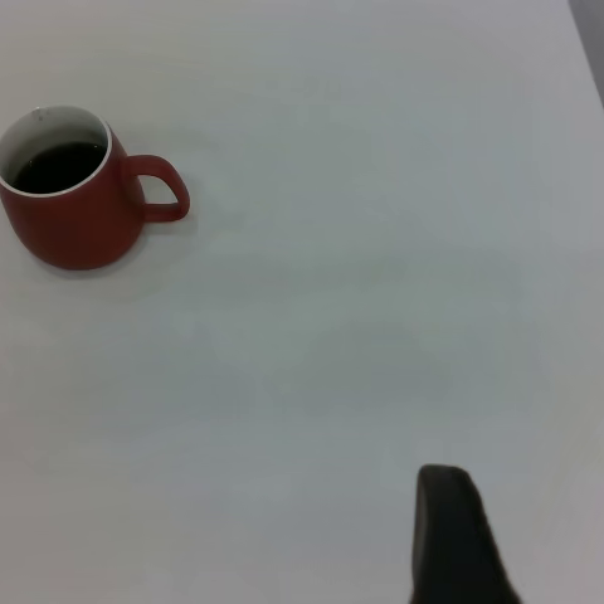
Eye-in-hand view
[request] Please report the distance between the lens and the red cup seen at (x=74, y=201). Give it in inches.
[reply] 19.6 inches.
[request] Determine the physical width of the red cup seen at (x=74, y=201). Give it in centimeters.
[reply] 9.1 centimeters.
